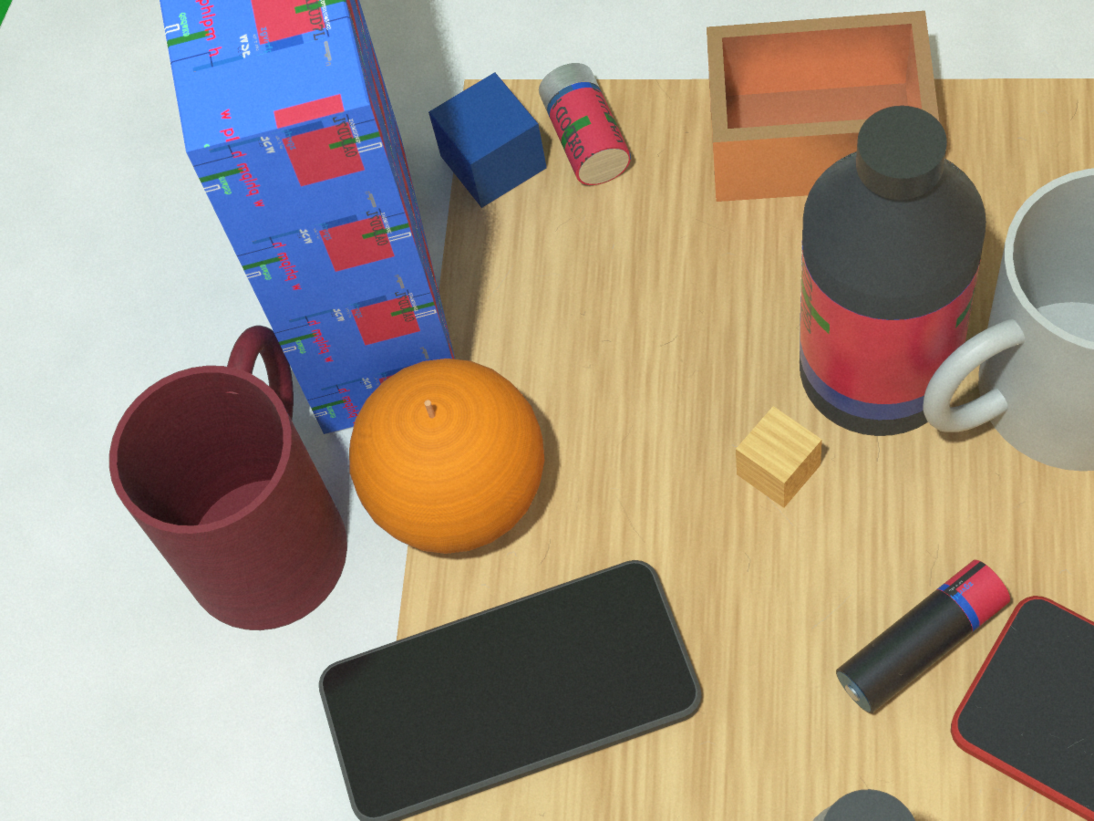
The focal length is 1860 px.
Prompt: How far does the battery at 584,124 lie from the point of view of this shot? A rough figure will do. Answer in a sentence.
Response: Relative to the camera, the battery at 584,124 sits at a depth of 816 mm.

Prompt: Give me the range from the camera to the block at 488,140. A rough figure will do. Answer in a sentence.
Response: In camera coordinates, the block at 488,140 has a depth of 806 mm.

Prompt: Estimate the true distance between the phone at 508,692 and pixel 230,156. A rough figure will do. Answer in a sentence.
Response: The distance from the phone at 508,692 to pixel 230,156 is 238 mm.

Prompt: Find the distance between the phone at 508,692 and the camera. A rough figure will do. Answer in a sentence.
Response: The camera is separated from the phone at 508,692 by 720 mm.

